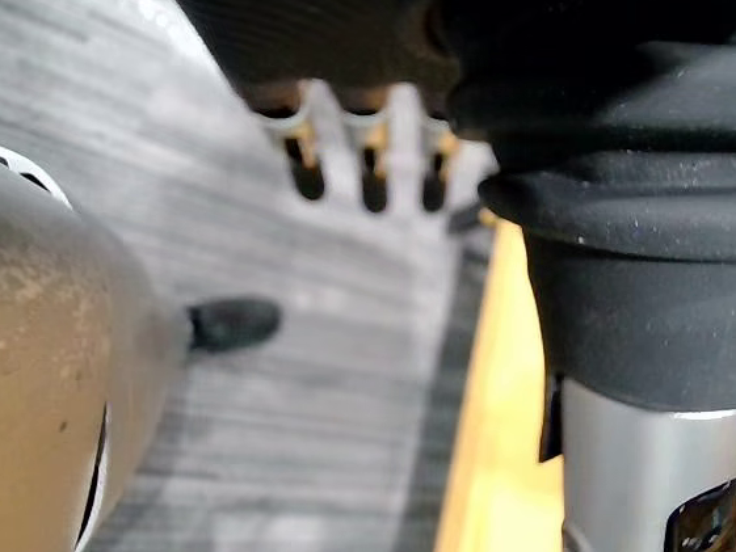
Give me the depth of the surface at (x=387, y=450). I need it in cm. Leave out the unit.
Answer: 55.8
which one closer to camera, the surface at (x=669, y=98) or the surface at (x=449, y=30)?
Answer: surface at (x=669, y=98)
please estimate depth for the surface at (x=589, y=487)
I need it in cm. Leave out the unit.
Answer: 6.4
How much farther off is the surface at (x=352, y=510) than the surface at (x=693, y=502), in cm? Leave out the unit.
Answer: 47.0
